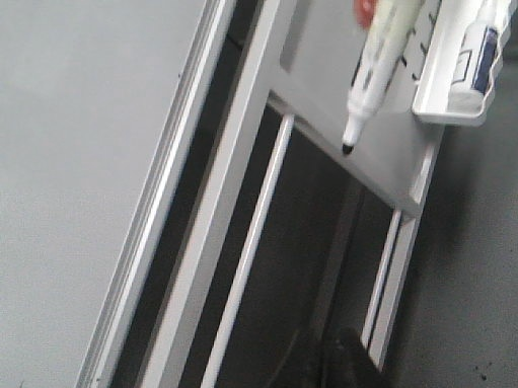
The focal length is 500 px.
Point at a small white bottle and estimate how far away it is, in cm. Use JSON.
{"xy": [471, 78], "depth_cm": 56.8}
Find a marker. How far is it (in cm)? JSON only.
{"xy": [388, 27], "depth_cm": 16.8}
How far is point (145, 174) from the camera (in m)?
0.284
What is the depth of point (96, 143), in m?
0.256
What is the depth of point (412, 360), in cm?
100.7
